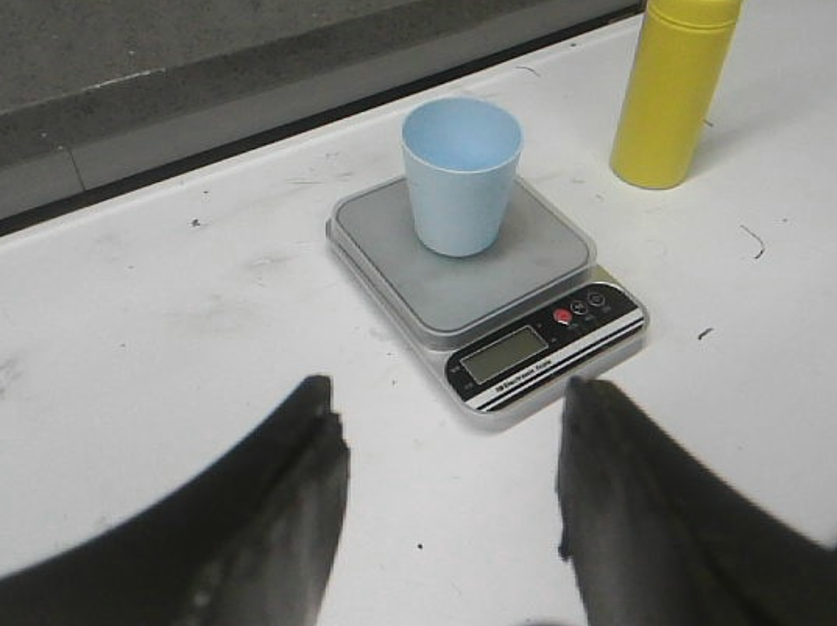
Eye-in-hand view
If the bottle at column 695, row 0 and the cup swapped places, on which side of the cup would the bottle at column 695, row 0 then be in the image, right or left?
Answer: Left
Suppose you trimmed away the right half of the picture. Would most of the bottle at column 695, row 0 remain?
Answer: No
